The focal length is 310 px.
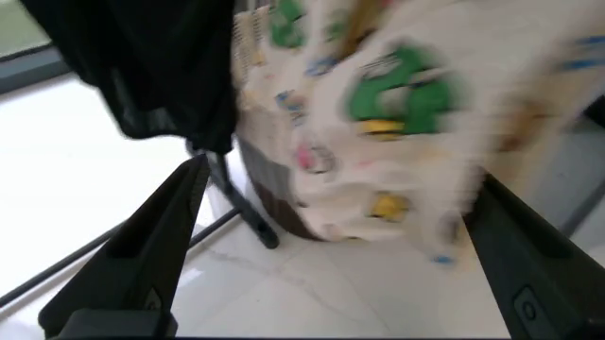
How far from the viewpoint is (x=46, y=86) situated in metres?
1.101

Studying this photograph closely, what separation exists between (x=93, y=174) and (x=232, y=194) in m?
0.485

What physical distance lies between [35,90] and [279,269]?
3.521ft

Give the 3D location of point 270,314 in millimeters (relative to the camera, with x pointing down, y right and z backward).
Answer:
(365, -74, -774)

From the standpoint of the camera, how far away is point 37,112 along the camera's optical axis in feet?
3.509

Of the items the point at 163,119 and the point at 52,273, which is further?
the point at 52,273

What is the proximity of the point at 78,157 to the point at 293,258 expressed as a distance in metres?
0.776

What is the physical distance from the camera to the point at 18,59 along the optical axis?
1053mm

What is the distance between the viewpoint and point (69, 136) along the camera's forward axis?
40.87 inches

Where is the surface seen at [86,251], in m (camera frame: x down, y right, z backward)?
(0.216, -0.567, -0.810)

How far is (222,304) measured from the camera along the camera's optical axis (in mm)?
785

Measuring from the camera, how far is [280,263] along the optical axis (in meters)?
0.855

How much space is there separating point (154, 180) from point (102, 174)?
0.173m

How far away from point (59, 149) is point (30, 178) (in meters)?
0.118

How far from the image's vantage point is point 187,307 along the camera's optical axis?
0.778 m

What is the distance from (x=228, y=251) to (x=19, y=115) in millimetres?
893

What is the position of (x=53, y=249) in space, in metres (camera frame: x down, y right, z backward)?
(0.218, -0.676, -0.837)

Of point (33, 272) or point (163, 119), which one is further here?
point (33, 272)

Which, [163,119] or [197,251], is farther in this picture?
[197,251]

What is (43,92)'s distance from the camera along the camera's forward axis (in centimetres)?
109.5

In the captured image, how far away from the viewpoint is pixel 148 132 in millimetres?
508
